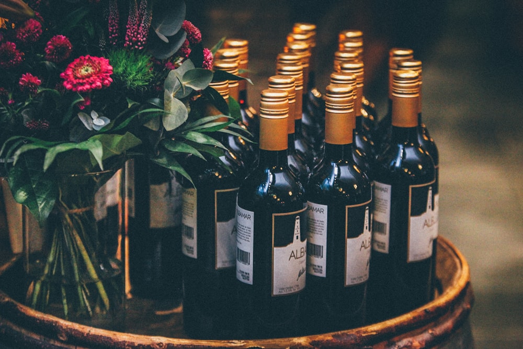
[request] Tell me how wide the glass vase at (79, 259) is. Answer in cm. Leave out the unit.
[reply] 10.4
[request] From this photo, how wide is the gold bottle top at (273, 120)? Answer in cm. Leave out the unit.
[reply] 2.8
[request] Does the green leaf at (33, 186) surpass 2.3 cm in width? Return a boolean.
[reply] true
[request] distance from camera to the wine bottle at (210, 240)? Answer in cm. Leave out the unit.
[reply] 107.6
[request] Length of the glass vase at (79, 259)? Answer in cm. Leave out the unit.
[reply] 16.5
